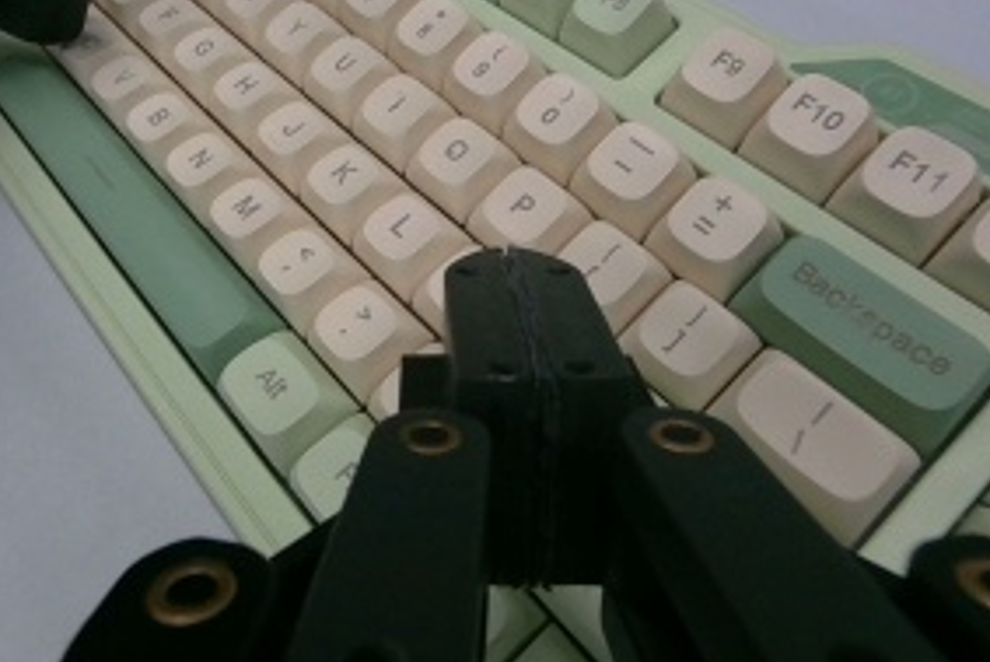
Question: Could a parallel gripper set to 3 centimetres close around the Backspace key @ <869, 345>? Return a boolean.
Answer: True

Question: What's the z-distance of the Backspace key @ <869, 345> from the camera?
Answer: 116 millimetres, roughly.

